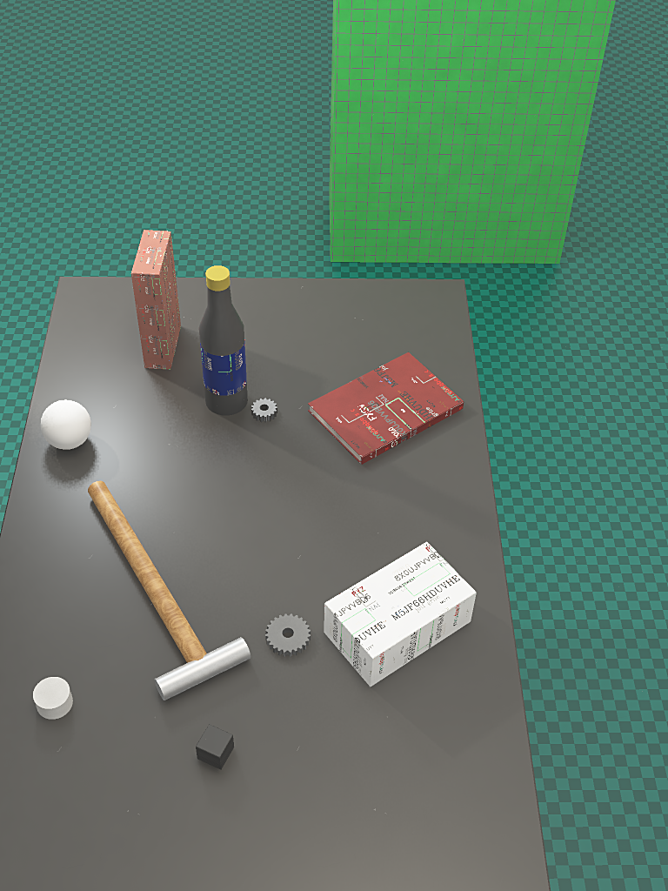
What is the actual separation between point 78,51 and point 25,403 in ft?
5.108

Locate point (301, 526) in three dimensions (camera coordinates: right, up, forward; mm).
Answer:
(-42, -105, 1461)

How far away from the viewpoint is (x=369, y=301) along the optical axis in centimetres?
176.0

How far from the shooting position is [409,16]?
7.930ft

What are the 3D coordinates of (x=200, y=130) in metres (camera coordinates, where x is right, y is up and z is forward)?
(-0.390, 0.921, 3.306)

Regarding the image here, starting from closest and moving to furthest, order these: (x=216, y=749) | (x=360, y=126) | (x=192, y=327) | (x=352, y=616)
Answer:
1. (x=216, y=749)
2. (x=352, y=616)
3. (x=192, y=327)
4. (x=360, y=126)

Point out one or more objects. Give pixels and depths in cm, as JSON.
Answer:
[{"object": "bottle", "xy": [223, 347], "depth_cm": 149.4}, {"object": "ball", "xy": [65, 425], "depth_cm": 149.4}]

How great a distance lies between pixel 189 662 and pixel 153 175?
213.2cm

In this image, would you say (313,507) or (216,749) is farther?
(313,507)

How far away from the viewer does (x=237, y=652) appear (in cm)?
130.5

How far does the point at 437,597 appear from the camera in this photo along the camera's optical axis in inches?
51.79

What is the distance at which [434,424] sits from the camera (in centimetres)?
158.6

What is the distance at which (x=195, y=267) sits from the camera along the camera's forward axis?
9.465ft

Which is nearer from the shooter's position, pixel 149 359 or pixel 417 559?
pixel 417 559

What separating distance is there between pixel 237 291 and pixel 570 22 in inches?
45.12

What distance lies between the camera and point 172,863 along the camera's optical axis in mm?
1164

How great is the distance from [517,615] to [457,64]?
1213 mm

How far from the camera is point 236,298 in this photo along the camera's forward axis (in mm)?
1760
